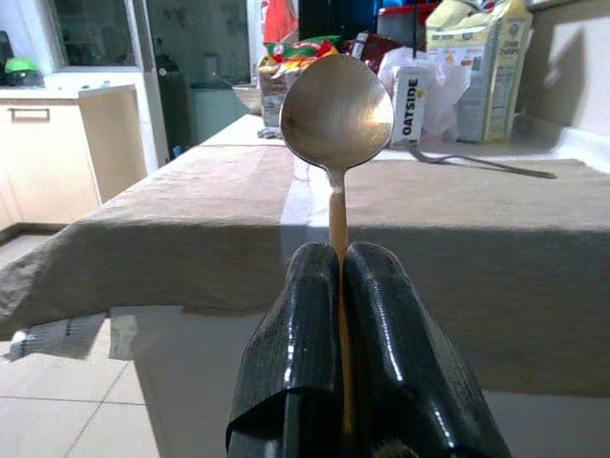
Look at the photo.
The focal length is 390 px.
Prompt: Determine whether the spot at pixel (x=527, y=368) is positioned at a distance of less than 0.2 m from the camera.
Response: No

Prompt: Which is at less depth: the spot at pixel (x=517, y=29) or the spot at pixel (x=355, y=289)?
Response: The spot at pixel (x=355, y=289)

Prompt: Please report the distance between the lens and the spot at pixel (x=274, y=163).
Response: 0.502 m

